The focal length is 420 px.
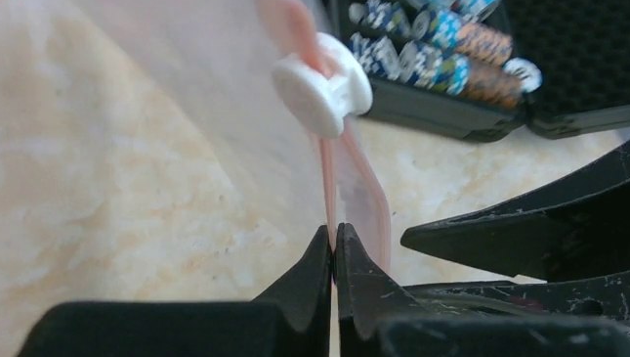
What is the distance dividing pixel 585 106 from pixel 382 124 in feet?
0.68

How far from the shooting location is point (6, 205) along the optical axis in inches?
9.93

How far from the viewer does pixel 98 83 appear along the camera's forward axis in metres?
0.30

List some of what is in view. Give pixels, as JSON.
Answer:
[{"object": "white slider", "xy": [320, 96]}, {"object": "pink zipper", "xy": [332, 179]}, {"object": "zip-top bag", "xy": [179, 52]}]

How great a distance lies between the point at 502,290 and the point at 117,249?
0.725 feet

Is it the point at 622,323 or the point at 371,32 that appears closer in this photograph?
the point at 622,323

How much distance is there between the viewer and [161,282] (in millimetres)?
266

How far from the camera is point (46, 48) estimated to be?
30.2 cm

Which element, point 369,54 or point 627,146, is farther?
point 369,54

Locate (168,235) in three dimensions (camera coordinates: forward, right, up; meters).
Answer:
(0.279, -0.095, -0.037)

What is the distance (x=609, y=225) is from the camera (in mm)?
166

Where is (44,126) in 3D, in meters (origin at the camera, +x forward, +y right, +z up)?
(0.279, -0.174, 0.033)

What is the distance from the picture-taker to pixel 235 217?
30.2 centimetres

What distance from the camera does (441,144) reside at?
414 mm

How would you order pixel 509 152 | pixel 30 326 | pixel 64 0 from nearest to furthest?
pixel 30 326
pixel 64 0
pixel 509 152

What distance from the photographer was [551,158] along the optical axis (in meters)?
0.48

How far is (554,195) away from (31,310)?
0.886 feet

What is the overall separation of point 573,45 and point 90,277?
497 mm
